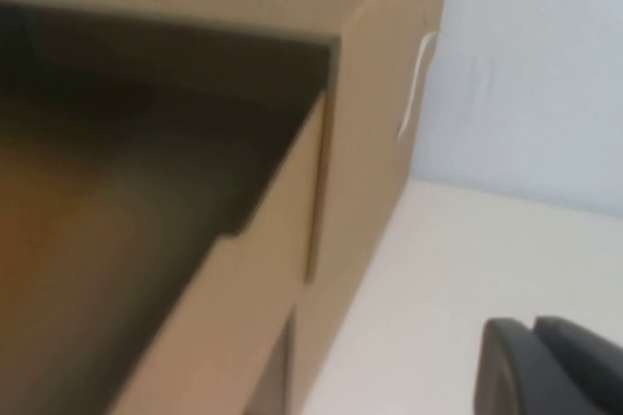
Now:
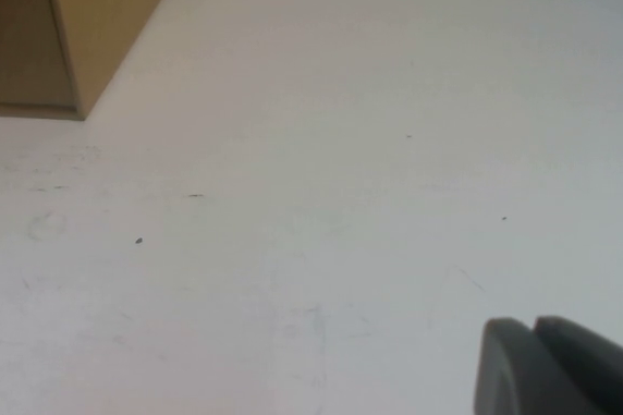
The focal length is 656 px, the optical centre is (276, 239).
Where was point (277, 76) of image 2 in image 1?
out of view
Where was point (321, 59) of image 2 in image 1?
hidden
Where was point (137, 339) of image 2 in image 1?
out of view
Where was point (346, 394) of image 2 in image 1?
out of view
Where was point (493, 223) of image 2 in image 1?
out of view
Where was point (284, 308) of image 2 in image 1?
out of view
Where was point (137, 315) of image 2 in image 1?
out of view
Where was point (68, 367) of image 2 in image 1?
out of view
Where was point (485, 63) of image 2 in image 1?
out of view
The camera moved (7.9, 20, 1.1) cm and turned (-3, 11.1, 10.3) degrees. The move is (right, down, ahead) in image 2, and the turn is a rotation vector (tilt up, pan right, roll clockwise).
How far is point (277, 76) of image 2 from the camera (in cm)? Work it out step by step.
Match in image 1: out of view, so can't triangulate
Depth ~ 48.3 cm
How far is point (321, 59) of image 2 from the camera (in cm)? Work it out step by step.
Match in image 1: hidden, so can't triangulate
Depth ~ 50.3 cm
